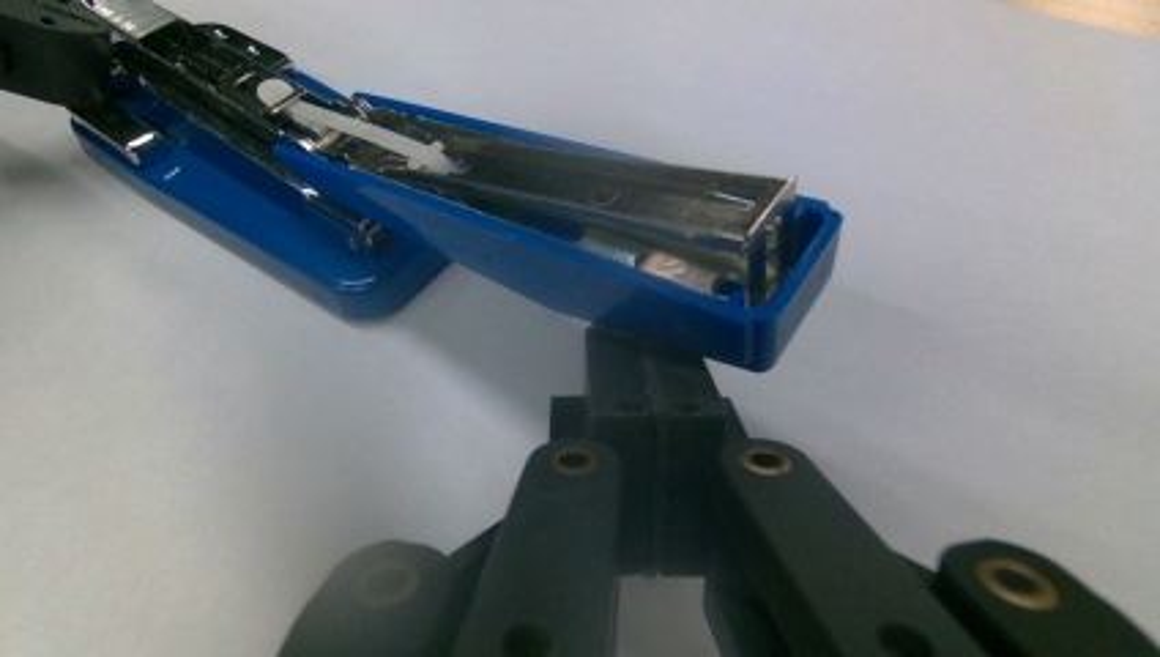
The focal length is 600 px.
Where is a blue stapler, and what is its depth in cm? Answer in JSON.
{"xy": [359, 190], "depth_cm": 11.9}
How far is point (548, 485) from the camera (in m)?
0.065
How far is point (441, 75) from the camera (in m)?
0.196
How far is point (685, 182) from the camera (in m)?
0.082
